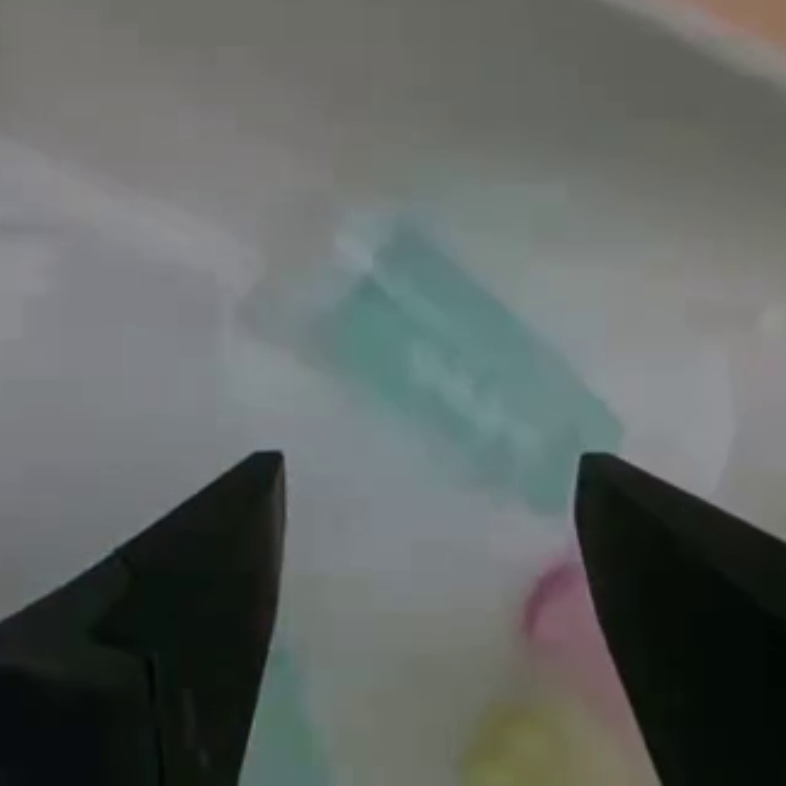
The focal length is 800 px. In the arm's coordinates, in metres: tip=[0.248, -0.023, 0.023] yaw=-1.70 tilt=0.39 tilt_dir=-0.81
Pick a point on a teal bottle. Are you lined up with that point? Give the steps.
Teal bottle: pixel (446, 361)
Going straight down, the gripper lands at: (376, 431)
Error right in the image ≈ 0.014 m
Error up in the image ≈ 0.012 m
Image right, in the arm's axes = (cos(yaw), sin(yaw)) = (cos(-1.70), sin(-1.70)) = (-0.129, -0.992)
Image up, in the arm's axes = (-sin(yaw), cos(yaw)) = (0.992, -0.129)
Move = error right × image right + error up × image up = 0.014 × (-0.129, -0.992) + 0.012 × (0.992, -0.129) = (0.010, -0.015) m
New position = tip + move = (0.248, -0.023) + (0.010, -0.015) = (0.258, -0.038) m
Distance to move = √(0.010² + (-0.015)²) = 0.018 m
Lined up (within 0.02 m)? 0.018 < 0.02, so yes
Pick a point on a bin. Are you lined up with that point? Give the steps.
Bin: pixel (83, 57)
Going straight down, the gripper lands at: (376, 431)
Error right in the image ≈ -0.051 m
Error up in the image ≈ 0.063 m
Image right, in the arm's axes = (cos(yaw), sin(yaw)) = (cos(-1.70), sin(-1.70)) = (-0.129, -0.992)
Image up, in the arm's axes = (-sin(yaw), cos(yaw)) = (0.992, -0.129)
Move = error right × image right + error up × image up = -0.051 × (-0.129, -0.992) + 0.063 × (0.992, -0.129) = (0.069, 0.042) m
New position = tip + move = (0.248, -0.023) + (0.069, 0.042) = (0.317, 0.019) m
Distance to move = √(0.069² + 0.042²) = 0.081 m
Lined up (within 0.02 m)? 0.081 ≥ 0.02, so no
